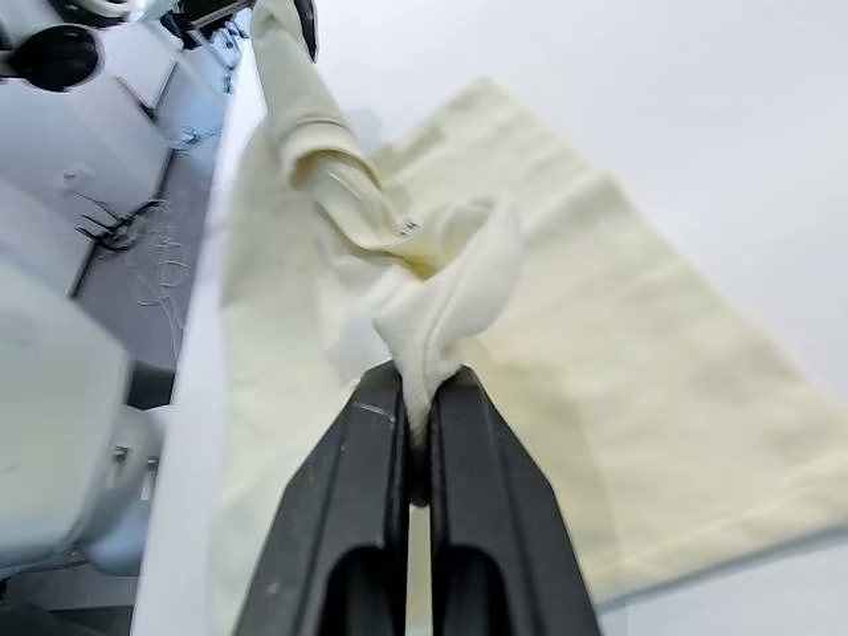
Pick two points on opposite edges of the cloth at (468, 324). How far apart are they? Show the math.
Real size ~ 28.8 cm
Opposite edges: (225, 315), (762, 337)
Size in pixels = sqrt((762 - 225)**2 + (337 - 315)**2) = 537 px
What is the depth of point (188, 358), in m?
0.284
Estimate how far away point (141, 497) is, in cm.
24.7
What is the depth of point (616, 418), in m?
0.144
